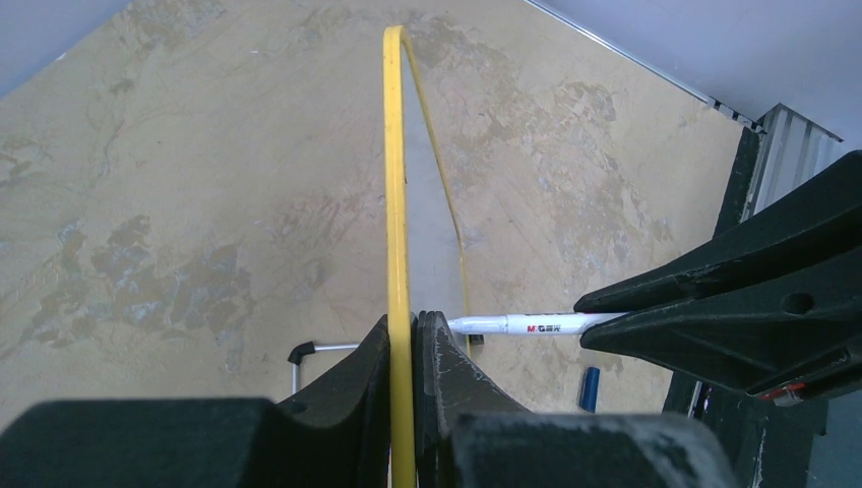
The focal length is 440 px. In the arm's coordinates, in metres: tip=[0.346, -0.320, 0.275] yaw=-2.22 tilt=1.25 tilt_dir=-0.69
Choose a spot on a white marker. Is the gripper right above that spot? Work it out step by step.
White marker: at (543, 324)
Going straight down, the gripper lands at: (414, 319)
Error right in the image ~ 0.059 m
Error up in the image ~ 0.008 m
Image right, in the arm's axes = (cos(yaw), sin(yaw)) = (cos(-2.22), sin(-2.22)) = (-0.605, -0.797)
Image up, in the arm's axes = (-sin(yaw), cos(yaw)) = (0.797, -0.605)
Move = error right * image right + error up * image up = 0.059 * (-0.605, -0.797) + 0.008 * (0.797, -0.605) = (-0.029, -0.052) m
Goal = tip + move = (0.346, -0.320) + (-0.029, -0.052) = (0.317, -0.372) m
Length of the move = sqrt((-0.029)**2 + (-0.052)**2) = 0.060 m
Lined up (within 0.02 m)? 0.060 >= 0.02, so no
